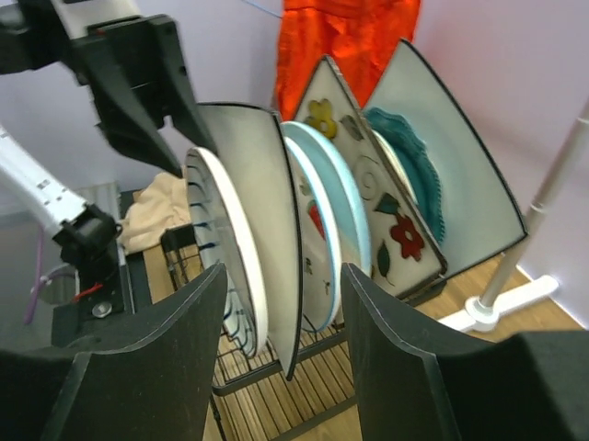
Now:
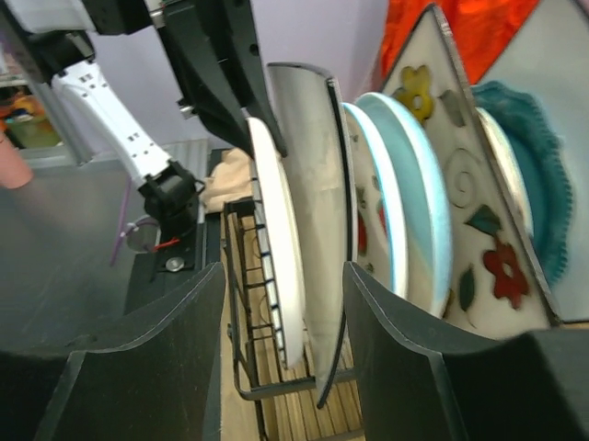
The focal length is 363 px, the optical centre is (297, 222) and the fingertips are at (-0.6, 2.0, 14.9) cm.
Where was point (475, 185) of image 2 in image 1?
[376, 180]
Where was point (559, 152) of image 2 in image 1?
[426, 153]
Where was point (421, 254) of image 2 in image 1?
[348, 239]
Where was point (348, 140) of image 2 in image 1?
[290, 157]
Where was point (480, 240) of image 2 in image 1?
[387, 219]
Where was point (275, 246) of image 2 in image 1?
[244, 252]
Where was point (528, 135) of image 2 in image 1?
[404, 144]
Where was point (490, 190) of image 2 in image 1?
[388, 181]
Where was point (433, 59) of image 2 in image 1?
[332, 94]
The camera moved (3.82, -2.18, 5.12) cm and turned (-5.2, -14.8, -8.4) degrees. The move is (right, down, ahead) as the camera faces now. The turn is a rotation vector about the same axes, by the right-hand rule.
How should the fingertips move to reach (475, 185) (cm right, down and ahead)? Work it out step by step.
Match in image 1: (376, 180)
Lens distortion: small
Without the rotation = (376, 180) rotated by (5.2, 14.8, 8.4) degrees = (493, 161)
Parallax in y = 161 - 185 = -24 px
Pixels from centre = 161 - 222 = -61 px
Depth = (focal length * move down - pixels from centre * move ahead) / parallax = (363 * (-2.18) - (-61) * 5.12) / (-24) = (-791.34 - (-312.32)) / (-24) = -479.02 / (-24) = 20.0 cm
Right of the camera = (x - centre x) * depth / focal length = (475 - 297) * 20.0 / 363 = 9.8 cm
Down from the camera = (y - centre y) * depth / focal length = (185 - 222) * 20.0 / 363 = -2.0 cm
From the fingertips = (right, down, depth) - fingertips = (9.8, -2.0, 20.0) - (-0.6, 2.0, 14.9) = (10.4, -4.0, 5.1) cm
Between the fingers? no
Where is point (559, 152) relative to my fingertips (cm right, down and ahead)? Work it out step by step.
Match in image 1: (426, 153)
Lens distortion: small
Without the rotation = (426, 153) rotated by (5.2, 14.8, 8.4) degrees = (563, 136)
Parallax in y = 136 - 152 = -16 px
Pixels from centre = 136 - 222 = -86 px
Depth = (focal length * move down - pixels from centre * move ahead) / parallax = (363 * (-2.18) - (-86) * 5.12) / (-16) = (-791.34 - (-440.32)) / (-16) = -351.02 / (-16) = 21.9 cm
Right of the camera ≈ 16.1 cm
Down from the camera ≈ -4.3 cm
From the fingertips = (right, down, depth) - fingertips = (16.1, -4.3, 21.9) - (-0.6, 2.0, 14.9) = (16.7, -6.3, 7.0) cm
Between the fingers? no
